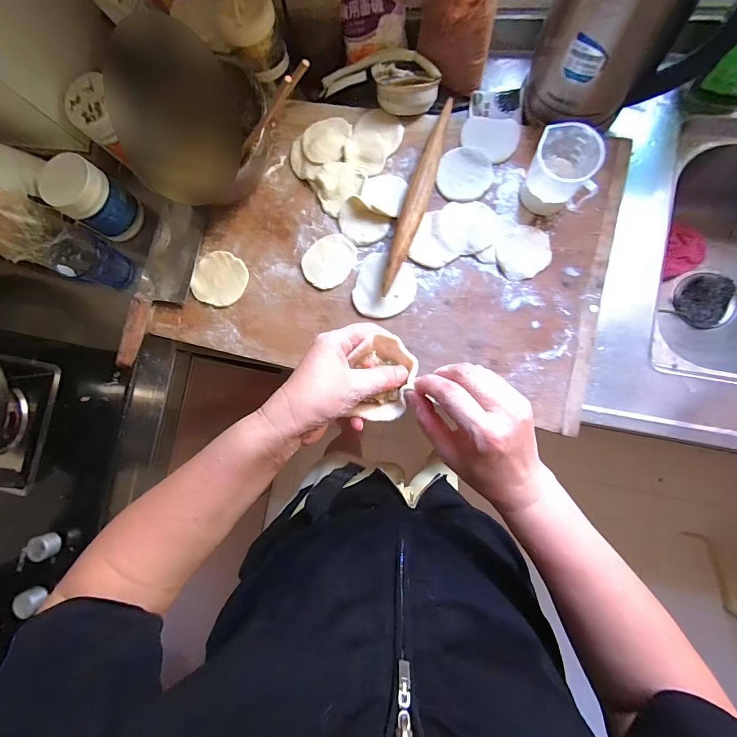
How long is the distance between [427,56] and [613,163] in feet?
1.038

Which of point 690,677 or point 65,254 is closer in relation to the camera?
point 690,677

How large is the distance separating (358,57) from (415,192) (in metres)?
0.282

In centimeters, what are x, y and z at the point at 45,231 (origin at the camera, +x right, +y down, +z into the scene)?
(-49.4, -20.9, 54.3)

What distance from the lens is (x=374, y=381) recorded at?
11.25 inches

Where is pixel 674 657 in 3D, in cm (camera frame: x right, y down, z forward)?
(21.7, 20.5, 25.1)

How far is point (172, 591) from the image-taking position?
284mm

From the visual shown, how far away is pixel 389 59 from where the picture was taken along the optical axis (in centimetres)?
56.1

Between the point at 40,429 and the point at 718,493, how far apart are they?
80.57 inches

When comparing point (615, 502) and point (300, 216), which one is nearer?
point (300, 216)

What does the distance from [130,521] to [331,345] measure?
20.3cm

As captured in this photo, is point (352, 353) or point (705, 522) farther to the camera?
point (705, 522)

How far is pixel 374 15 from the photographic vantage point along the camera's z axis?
0.534m

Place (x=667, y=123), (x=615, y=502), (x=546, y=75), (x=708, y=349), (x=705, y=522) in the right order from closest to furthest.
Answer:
(x=546, y=75) < (x=667, y=123) < (x=708, y=349) < (x=705, y=522) < (x=615, y=502)

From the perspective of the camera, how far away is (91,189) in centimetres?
54.3

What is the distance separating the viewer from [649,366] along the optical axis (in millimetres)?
508

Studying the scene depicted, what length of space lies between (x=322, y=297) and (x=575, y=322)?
0.367 metres

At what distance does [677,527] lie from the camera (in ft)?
4.909

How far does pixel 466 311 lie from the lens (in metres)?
0.515

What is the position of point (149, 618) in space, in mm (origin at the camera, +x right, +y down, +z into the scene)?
(-159, 182, 258)

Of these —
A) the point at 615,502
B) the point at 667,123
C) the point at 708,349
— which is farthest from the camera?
the point at 615,502

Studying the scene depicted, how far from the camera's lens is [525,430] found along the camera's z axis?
260mm

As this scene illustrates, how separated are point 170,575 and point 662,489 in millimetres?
1915
